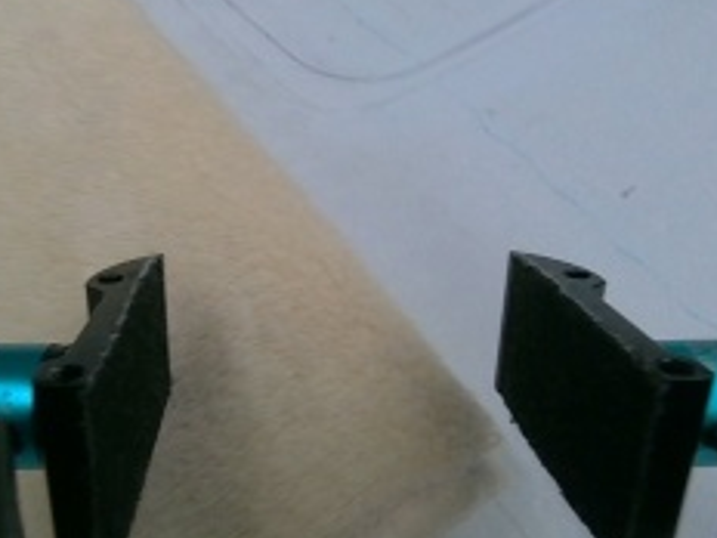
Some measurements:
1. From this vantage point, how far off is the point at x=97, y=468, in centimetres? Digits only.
6.7
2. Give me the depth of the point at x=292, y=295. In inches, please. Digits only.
5.5
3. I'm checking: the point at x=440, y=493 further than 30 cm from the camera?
no
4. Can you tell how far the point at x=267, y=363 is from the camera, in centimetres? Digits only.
12.7
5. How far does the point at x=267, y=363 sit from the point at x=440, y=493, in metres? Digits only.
0.039
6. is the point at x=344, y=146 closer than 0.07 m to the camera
no
